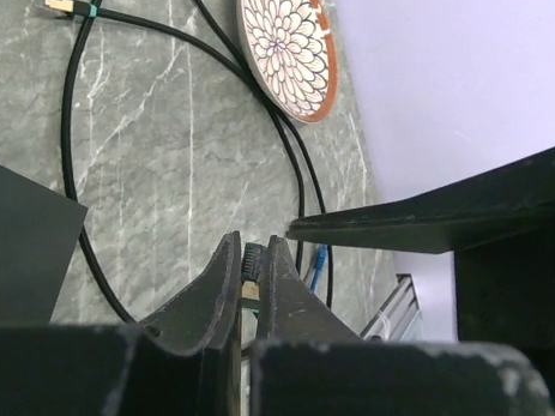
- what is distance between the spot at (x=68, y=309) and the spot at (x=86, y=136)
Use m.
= 0.126
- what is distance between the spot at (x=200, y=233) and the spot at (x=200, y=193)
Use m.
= 0.037
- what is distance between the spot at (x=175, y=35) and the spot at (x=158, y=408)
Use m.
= 0.435
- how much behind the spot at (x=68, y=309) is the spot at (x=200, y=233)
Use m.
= 0.114
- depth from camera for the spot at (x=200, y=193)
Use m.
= 0.441
